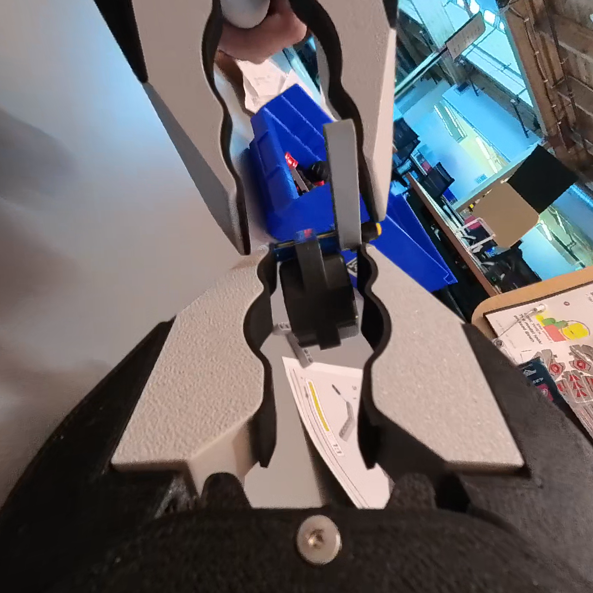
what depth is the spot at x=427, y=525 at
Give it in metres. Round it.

Looks like 0.05 m.

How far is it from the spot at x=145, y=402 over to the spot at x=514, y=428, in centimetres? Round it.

Roughly 7 cm in a straight line.

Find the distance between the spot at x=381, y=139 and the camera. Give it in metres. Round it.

Roughly 0.13 m.

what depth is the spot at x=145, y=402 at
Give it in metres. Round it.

Roughly 0.08 m.

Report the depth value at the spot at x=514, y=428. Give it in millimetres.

Roughly 67 mm.

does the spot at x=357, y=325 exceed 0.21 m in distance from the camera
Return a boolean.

False

